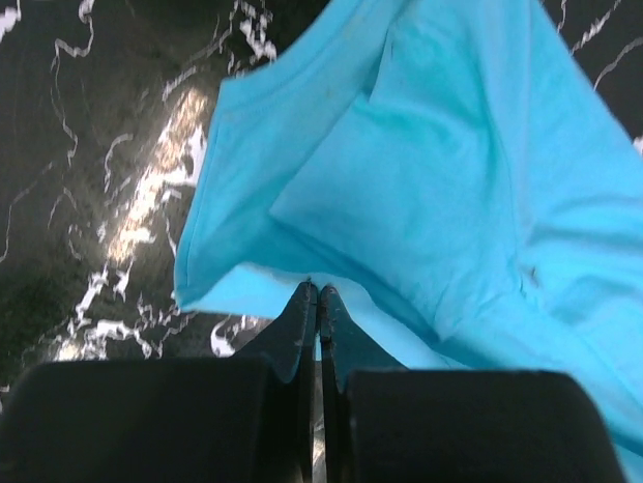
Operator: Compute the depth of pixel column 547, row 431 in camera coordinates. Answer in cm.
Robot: 3.0 centimetres.
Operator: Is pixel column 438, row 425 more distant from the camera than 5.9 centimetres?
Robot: No.
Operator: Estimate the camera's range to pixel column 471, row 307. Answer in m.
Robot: 0.302 metres.
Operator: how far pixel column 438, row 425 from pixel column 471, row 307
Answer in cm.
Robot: 29.2 centimetres.
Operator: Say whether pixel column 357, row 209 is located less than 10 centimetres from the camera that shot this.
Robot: No.
